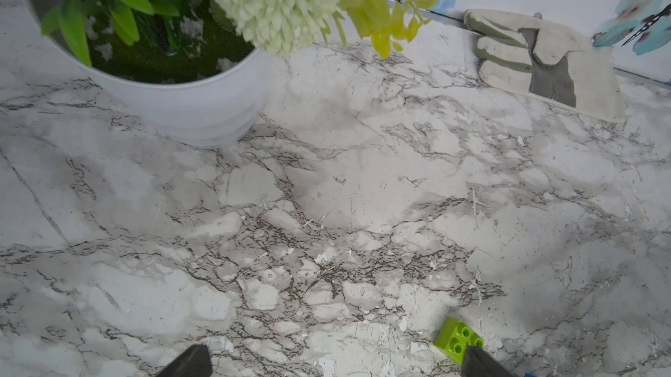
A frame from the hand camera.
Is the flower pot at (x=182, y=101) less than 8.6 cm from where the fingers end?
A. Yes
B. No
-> B. No
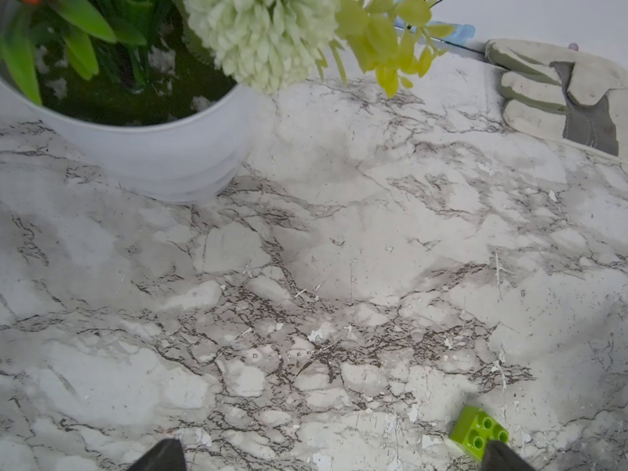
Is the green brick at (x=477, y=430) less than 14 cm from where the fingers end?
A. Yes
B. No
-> B. No
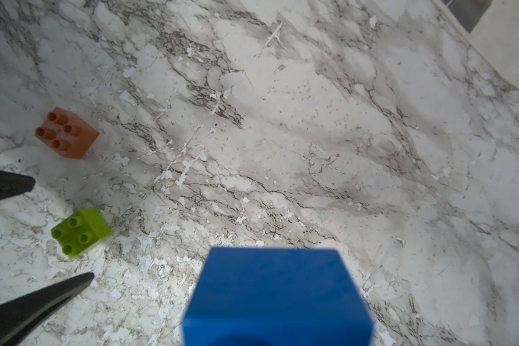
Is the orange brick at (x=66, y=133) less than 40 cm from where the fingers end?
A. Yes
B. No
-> A. Yes
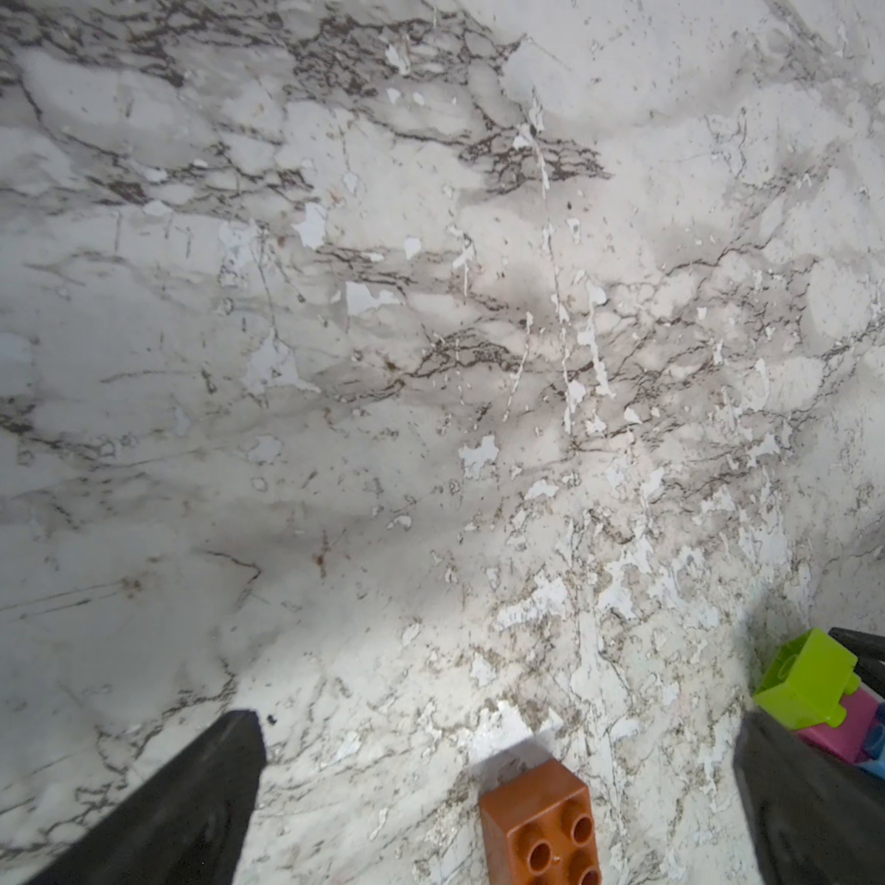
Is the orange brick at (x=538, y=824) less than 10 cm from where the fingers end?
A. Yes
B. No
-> A. Yes
